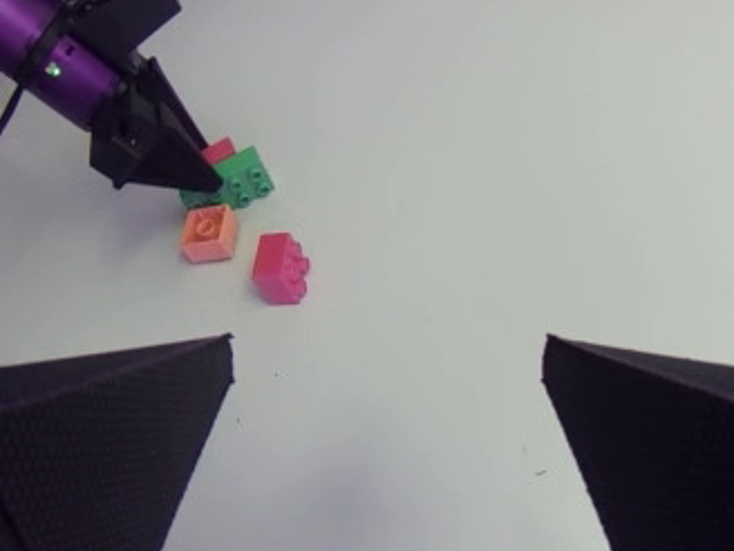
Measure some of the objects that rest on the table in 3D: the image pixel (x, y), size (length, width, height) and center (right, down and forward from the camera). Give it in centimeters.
- pink toy brick: [280, 267], [3.3, 2.4, 2.8], [-4.9, -0.1, 30.1] cm
- pink toy brick: [209, 234], [4.1, 3.0, 2.0], [-10.5, -2.5, 33.7] cm

